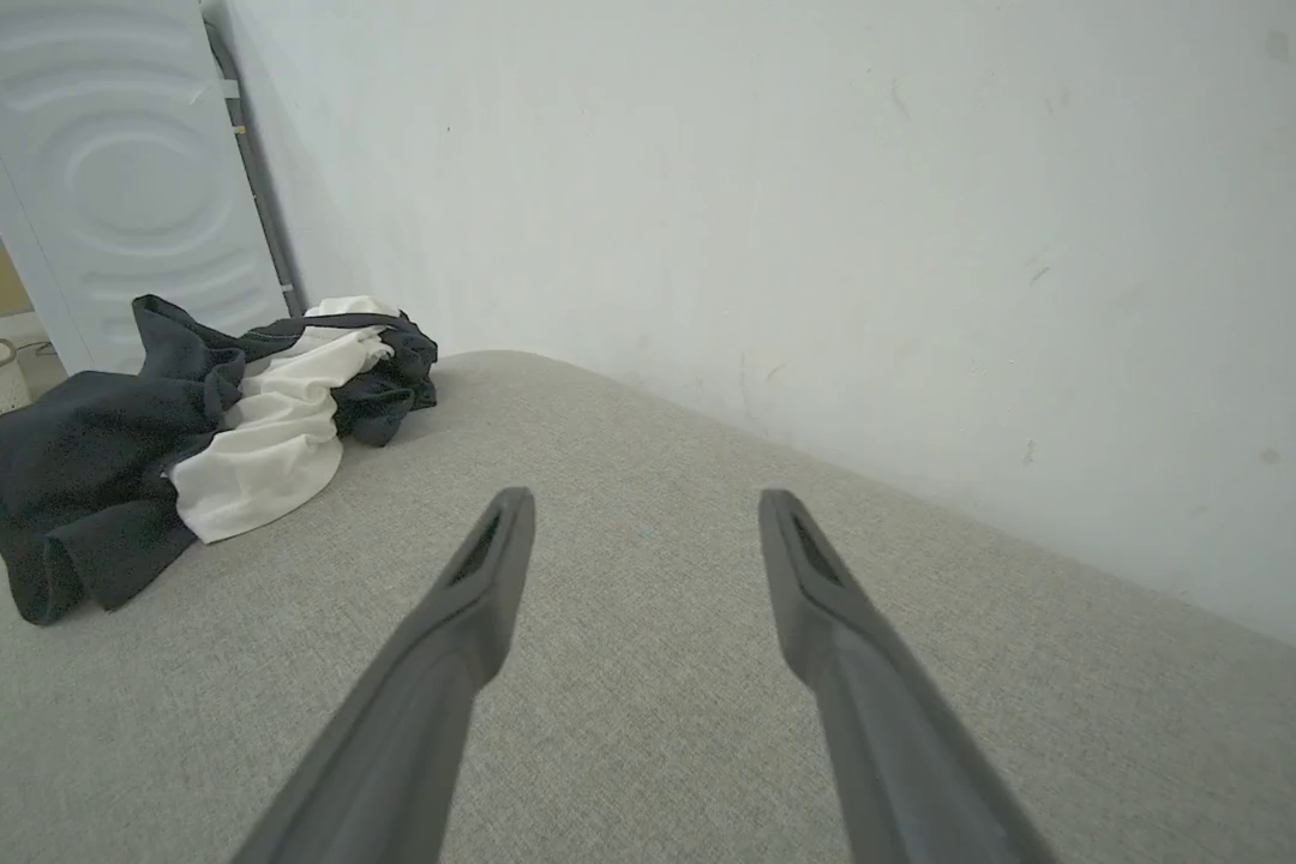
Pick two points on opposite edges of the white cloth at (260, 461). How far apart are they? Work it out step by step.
Actual size ≈ 16.7 cm
Endpoints: (203, 539), (359, 329)
Size in pixels = √((359 − 203)² + (539 − 329)²) = 262 px
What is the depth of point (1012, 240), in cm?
38.0
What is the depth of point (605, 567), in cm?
29.0
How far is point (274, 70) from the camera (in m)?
1.14
